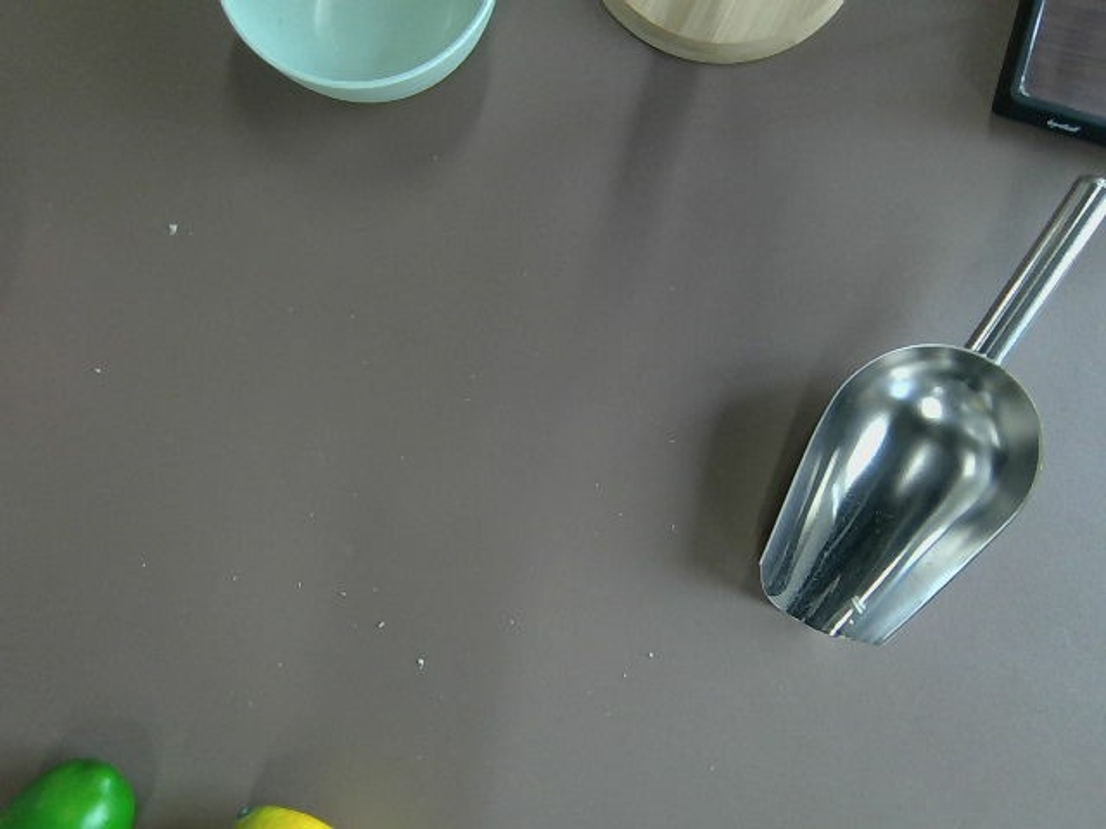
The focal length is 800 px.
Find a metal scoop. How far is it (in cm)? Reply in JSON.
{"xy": [920, 461], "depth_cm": 38.4}
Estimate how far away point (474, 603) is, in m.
0.397
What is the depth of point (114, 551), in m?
0.401
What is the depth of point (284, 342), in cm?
40.8
